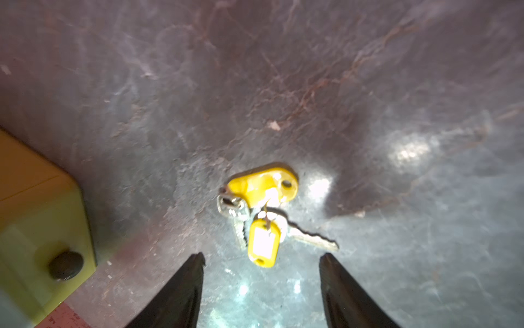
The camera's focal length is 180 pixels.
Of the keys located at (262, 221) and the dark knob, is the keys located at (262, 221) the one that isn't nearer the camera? no
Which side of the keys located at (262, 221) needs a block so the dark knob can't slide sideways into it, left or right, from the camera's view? left
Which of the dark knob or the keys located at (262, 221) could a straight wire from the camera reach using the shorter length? the keys
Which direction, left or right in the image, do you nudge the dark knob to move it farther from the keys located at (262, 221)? left
